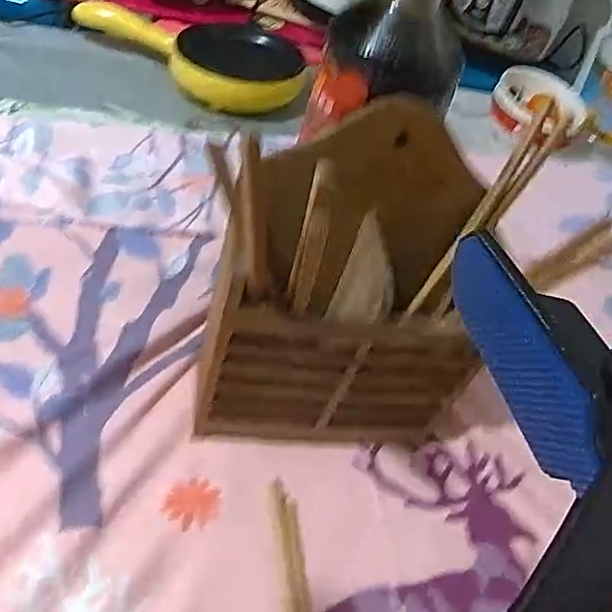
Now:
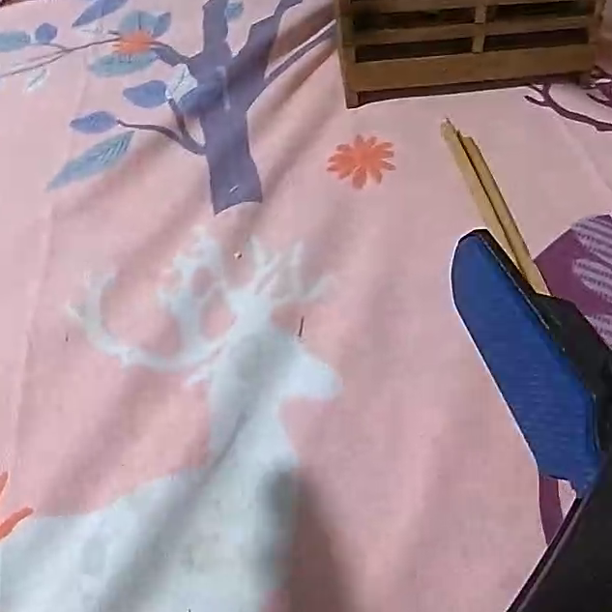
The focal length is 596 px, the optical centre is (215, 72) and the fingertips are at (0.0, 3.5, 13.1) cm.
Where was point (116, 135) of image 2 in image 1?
out of view
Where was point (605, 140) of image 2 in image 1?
[409, 516]
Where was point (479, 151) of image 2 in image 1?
[296, 514]
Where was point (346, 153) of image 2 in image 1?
[180, 493]
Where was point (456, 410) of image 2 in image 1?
out of view
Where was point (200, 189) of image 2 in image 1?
[49, 504]
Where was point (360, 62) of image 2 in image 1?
[213, 415]
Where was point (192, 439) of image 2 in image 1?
out of view
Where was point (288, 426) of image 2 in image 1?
out of view
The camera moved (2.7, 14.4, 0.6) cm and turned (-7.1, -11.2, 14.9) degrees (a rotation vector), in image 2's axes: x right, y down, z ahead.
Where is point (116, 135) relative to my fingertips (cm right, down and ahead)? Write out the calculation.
Match in image 1: out of view, so can't triangulate
Estimated depth ≈ 30.1 cm
Right of the camera = (x - centre x) × depth / focal length = (116 - 215) × 30.1 / 596 = -5.0 cm
Down from the camera = (y - centre y) × depth / focal length = (135 - 72) × 30.1 / 596 = 3.2 cm
Offset = (right, down, depth) - fingertips = (-5.0, 3.2, 30.1) - (0.0, 3.5, 13.1) = (-5.0, -0.3, 17.0) cm
Would closing now pinch that exact spot? no
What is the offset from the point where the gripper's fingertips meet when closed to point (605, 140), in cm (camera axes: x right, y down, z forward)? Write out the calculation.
Match in image 1: (409, 516)
Lens distortion: too large to triangulate
Estimated depth ≈ 24.3 cm
Right of the camera ≈ 18.9 cm
Down from the camera ≈ 3.3 cm
Offset = (right, down, depth) - fingertips = (18.9, 3.3, 24.3) - (0.0, 3.5, 13.1) = (18.9, -0.2, 11.2) cm
Would closing now pinch that exact spot? no
